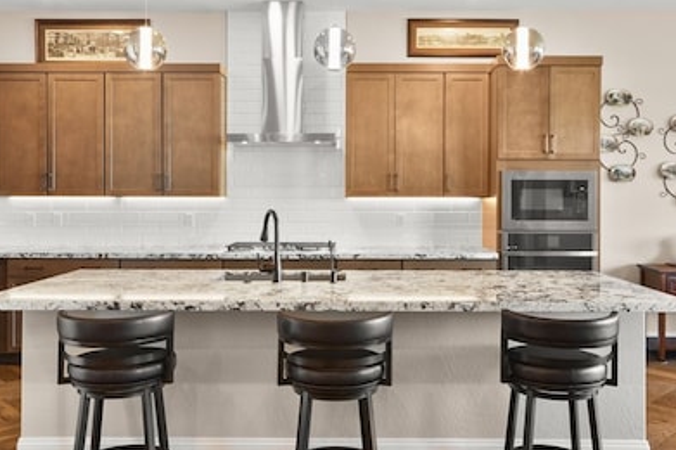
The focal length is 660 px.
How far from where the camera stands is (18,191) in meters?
5.62

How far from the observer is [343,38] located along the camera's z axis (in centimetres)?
333

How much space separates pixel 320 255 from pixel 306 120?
137cm

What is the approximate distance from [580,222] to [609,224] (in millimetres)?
790

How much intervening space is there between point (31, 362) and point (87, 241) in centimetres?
283

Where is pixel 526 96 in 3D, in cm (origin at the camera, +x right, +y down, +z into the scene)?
(150, -103, 524)

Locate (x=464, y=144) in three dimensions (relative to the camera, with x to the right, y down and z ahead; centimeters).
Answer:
(108, -69, 562)

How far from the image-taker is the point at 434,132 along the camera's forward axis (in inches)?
222

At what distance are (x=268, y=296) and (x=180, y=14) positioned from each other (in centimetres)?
390

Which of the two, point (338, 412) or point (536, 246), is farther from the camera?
point (536, 246)

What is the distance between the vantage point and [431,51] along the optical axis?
585 centimetres

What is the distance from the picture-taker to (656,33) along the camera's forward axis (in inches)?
228

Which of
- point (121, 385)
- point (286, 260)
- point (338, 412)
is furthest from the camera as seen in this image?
point (286, 260)

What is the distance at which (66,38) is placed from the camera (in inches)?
232

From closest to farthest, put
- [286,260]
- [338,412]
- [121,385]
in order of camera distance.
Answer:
[121,385] < [338,412] < [286,260]

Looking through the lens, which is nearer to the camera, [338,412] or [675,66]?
[338,412]

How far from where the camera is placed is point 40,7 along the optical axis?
573cm

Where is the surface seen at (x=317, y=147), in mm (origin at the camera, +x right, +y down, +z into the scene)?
(-183, -688, 5902)

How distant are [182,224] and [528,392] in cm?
395

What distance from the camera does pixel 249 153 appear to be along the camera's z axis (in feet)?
19.4

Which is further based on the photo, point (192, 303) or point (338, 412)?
point (338, 412)

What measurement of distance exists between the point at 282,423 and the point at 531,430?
3.88 feet

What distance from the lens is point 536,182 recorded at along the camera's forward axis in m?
5.23
